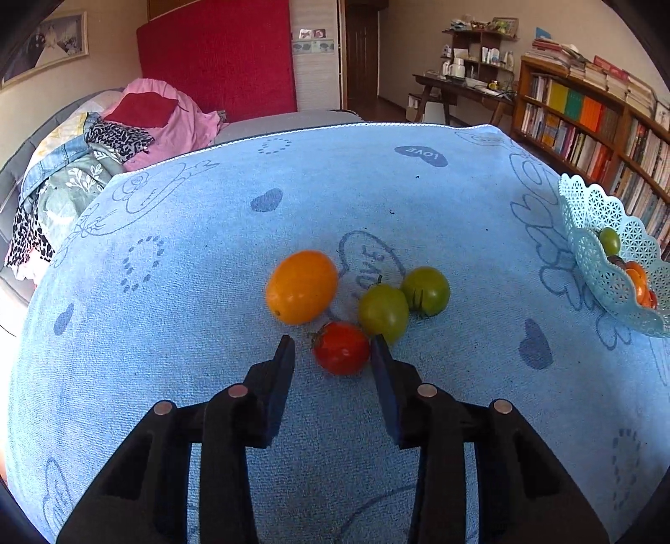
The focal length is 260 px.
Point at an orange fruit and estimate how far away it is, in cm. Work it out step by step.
Pixel: (301, 288)
Opposite edges: (274, 314), (329, 259)
Apparent span = √((329 - 274)² + (314 - 259)²) = 78 px
Real span ≈ 4.3 cm
Depth = focal length × real span / apparent span = 260 × 4.3 / 78 = 14.3 cm
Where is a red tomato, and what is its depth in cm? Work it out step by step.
Pixel: (340, 346)
Opposite edges: (318, 331), (364, 364)
Apparent span = √((364 - 318)² + (364 - 331)²) = 57 px
Real span ≈ 2.7 cm
Depth = focal length × real span / apparent span = 260 × 2.7 / 57 = 12.3 cm
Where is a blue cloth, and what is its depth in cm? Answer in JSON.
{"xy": [147, 309], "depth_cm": 14.9}
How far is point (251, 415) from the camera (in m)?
0.072
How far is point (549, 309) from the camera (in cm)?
14.3
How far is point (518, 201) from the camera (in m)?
0.231
